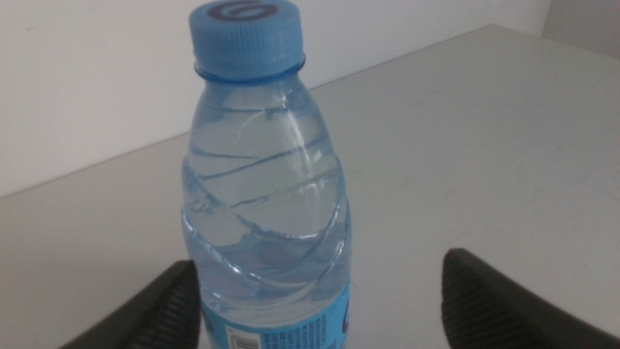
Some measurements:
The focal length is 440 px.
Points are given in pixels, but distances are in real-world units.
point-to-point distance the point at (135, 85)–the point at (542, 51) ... 519 mm
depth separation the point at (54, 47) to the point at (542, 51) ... 288 mm
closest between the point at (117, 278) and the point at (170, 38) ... the point at (117, 278)
